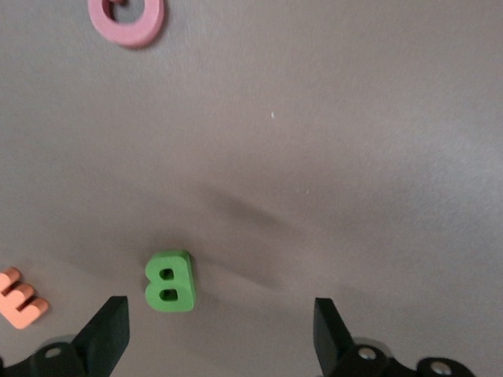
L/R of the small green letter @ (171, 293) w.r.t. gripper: left
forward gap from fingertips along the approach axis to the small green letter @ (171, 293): 2.1cm
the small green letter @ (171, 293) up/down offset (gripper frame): 0.5cm up
